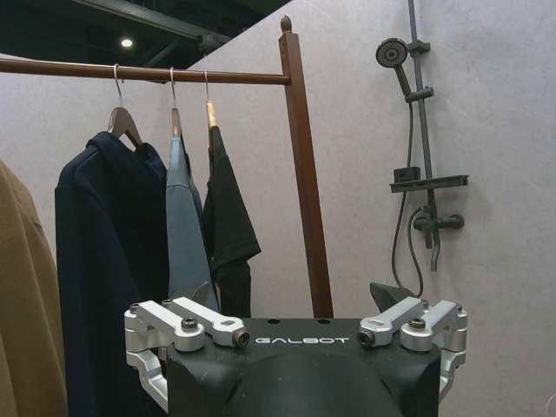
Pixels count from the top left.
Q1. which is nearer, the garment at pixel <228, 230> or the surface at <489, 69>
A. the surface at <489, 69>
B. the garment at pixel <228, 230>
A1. B.

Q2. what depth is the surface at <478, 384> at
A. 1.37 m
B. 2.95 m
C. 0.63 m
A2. A.

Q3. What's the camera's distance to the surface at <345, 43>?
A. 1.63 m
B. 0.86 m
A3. A.

